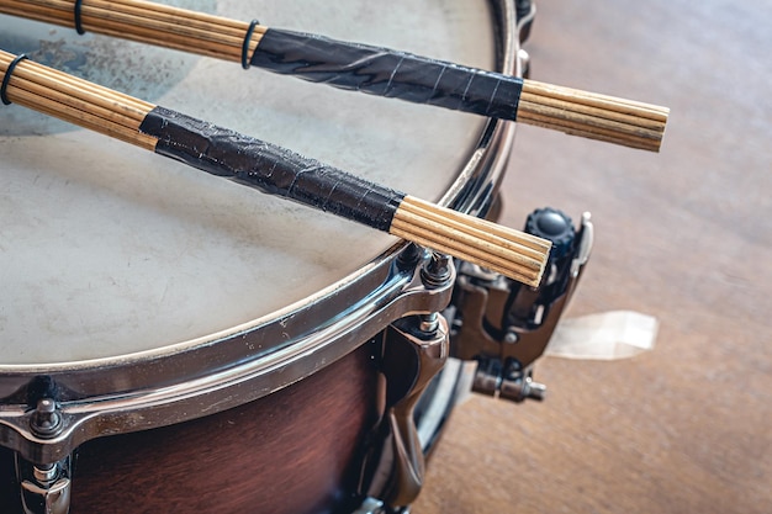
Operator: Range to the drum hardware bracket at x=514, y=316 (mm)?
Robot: 622 millimetres
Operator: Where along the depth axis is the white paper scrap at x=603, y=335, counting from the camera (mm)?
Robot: 639 millimetres
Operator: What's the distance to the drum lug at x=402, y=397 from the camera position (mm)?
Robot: 549 millimetres
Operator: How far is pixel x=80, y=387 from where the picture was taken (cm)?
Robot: 47.0 centimetres
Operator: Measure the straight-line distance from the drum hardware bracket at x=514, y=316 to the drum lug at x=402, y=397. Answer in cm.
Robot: 8.9 centimetres
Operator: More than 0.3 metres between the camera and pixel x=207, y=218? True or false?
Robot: true
